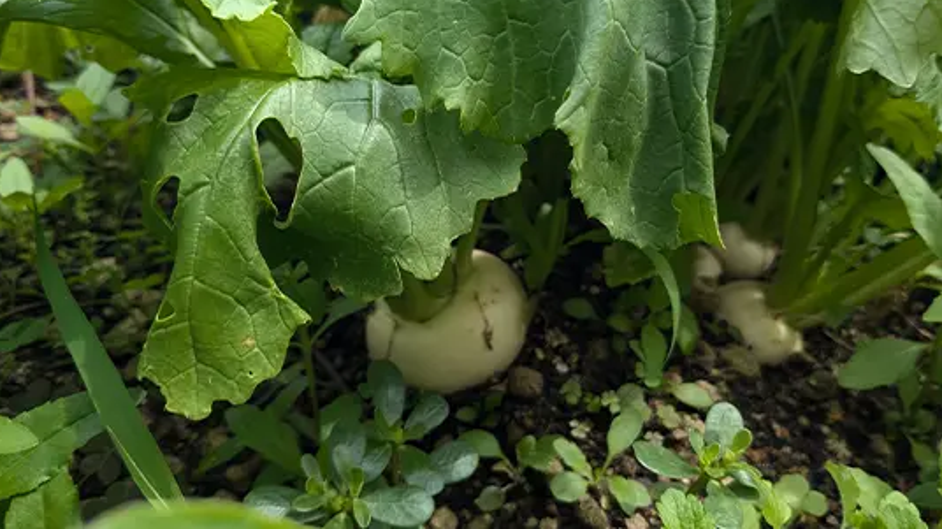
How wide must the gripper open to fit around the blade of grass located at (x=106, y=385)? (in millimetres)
That'd be about 13 millimetres.
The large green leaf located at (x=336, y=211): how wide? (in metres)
Close to 0.100 metres.
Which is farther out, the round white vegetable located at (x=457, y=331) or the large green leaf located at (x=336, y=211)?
It would be the round white vegetable.
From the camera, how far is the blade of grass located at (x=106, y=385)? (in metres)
0.542 metres.
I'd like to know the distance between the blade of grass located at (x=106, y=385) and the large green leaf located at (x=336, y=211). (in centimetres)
Around 11.5 centimetres.
